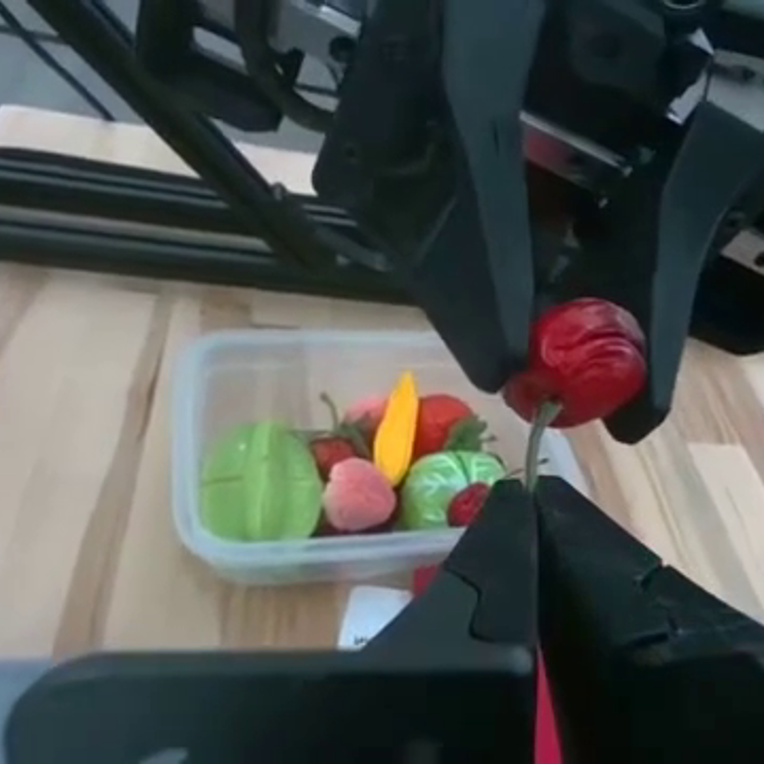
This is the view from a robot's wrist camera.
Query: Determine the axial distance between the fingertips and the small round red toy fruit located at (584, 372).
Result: 12 millimeters.
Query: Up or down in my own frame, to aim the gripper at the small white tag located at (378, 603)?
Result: Down.
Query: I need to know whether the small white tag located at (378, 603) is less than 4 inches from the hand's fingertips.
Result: No.
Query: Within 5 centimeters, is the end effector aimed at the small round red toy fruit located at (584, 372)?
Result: Yes.
